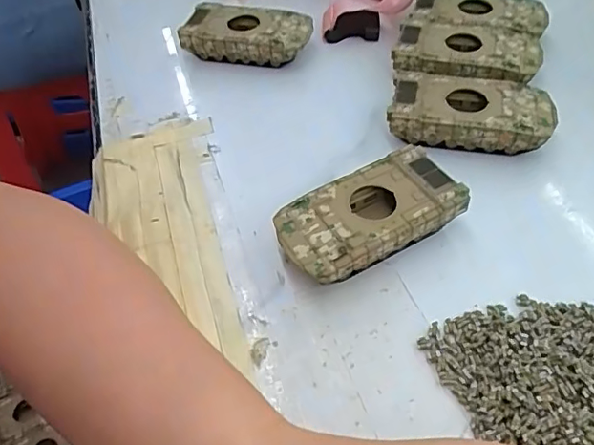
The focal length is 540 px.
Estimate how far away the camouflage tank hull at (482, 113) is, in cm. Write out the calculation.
Opposite edges: (387, 107), (557, 124)
Real size: about 10.8 cm
Size in pixels = sqrt((557 - 387)^2 + (124 - 107)^2) = 171 px
Distance = focal length * real size / size in pixels = 540 * 10.8 / 171 = 34.1 cm
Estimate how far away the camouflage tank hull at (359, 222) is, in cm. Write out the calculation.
Opposite edges: (286, 256), (448, 174)
Real size: about 9.8 cm
Size in pixels = sqrt((448 - 286)^2 + (256 - 174)^2) = 182 px
Distance = focal length * real size / size in pixels = 540 * 9.8 / 182 = 29.1 cm
